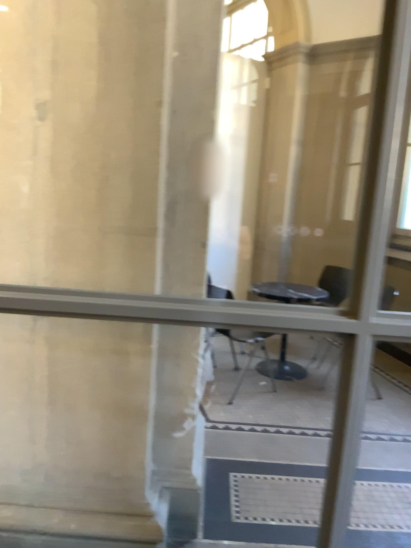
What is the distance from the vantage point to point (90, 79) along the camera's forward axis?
158 cm

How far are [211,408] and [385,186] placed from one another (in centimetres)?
234

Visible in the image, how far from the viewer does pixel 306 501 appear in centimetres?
228

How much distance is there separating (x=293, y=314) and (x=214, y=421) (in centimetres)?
197

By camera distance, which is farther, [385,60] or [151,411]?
[151,411]

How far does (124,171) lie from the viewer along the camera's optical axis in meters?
1.64

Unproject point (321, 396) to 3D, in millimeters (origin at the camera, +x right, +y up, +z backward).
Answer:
(871, -939, -3504)

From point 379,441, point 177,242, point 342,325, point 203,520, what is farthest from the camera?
point 379,441

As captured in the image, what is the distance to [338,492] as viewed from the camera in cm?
135

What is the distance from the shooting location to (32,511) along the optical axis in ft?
5.94

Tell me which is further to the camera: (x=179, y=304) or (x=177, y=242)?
(x=177, y=242)

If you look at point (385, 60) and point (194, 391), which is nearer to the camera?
point (385, 60)

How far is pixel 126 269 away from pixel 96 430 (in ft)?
2.14

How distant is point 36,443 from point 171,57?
1.55 metres

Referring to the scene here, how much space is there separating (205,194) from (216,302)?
0.68m

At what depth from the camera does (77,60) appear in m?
1.57

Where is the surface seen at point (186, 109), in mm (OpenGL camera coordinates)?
(-78, 628, -1775)

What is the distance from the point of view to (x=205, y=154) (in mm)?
1787

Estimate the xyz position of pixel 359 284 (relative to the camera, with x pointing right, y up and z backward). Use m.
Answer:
(0.43, -0.03, -1.29)

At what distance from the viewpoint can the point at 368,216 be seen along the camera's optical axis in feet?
4.13

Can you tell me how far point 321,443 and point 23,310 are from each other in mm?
2179

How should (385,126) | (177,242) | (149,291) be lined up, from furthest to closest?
1. (177,242)
2. (149,291)
3. (385,126)

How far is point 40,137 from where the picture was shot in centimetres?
162
